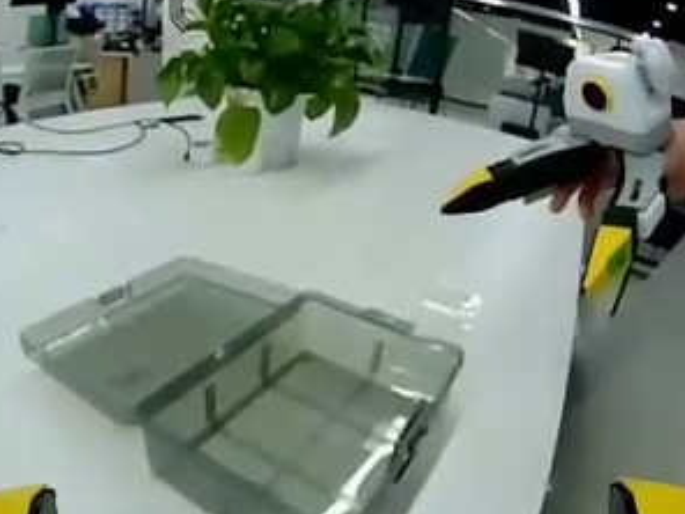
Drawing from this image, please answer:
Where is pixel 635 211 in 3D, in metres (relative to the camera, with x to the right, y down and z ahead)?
(0.193, -0.031, 0.279)

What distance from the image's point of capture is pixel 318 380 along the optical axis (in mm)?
316

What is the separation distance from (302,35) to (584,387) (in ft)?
1.932

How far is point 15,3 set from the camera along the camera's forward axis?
2.714 m

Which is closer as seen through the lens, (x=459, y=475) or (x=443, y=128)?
(x=459, y=475)

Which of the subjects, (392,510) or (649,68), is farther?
(649,68)

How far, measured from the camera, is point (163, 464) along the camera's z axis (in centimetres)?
21.1

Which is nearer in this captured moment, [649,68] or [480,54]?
[649,68]

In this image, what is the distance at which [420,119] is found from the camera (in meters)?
1.673

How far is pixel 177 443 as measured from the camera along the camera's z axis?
194mm

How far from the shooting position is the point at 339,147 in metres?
1.002

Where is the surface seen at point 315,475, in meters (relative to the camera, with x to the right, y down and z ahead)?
(-0.014, 0.116, 0.241)

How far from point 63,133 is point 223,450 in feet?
2.908

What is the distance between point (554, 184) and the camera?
36.6 centimetres

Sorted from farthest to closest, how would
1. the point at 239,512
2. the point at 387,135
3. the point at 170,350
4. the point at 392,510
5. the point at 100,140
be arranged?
the point at 387,135 → the point at 100,140 → the point at 170,350 → the point at 392,510 → the point at 239,512

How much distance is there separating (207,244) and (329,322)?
0.211 meters

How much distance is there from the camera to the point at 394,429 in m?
0.283

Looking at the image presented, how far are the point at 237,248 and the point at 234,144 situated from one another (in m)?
0.265

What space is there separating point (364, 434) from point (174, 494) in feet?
0.382

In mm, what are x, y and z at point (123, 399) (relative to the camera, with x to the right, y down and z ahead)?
(-114, 74, 229)

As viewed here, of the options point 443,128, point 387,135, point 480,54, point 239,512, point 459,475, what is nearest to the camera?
point 239,512

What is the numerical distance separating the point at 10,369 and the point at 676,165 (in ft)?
1.658

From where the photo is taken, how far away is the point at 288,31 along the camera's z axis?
65.6cm
